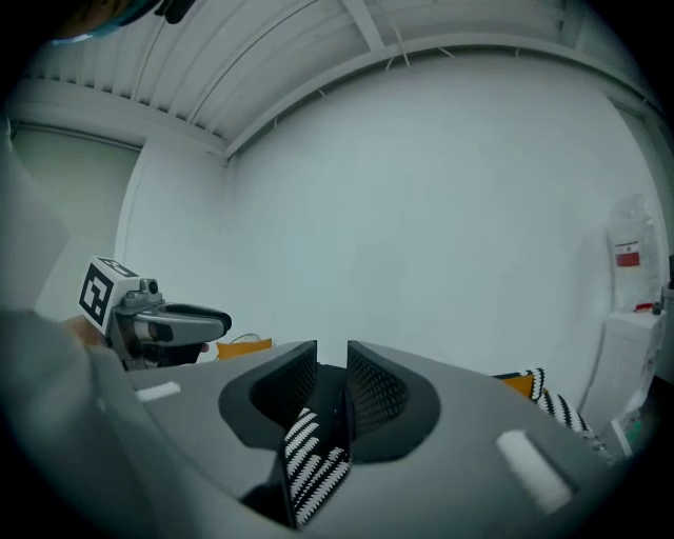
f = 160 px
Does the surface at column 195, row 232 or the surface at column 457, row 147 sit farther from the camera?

The surface at column 195, row 232 is the more distant one.

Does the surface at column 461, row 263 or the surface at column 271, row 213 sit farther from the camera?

The surface at column 271, row 213 is the more distant one.

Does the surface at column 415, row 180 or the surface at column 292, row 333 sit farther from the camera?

The surface at column 292, row 333 is the more distant one.

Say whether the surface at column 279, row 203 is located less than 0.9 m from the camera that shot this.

Nope.

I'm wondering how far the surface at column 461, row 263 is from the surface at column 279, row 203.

I get 1.388 m.

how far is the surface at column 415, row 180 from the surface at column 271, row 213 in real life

approx 1.168 m

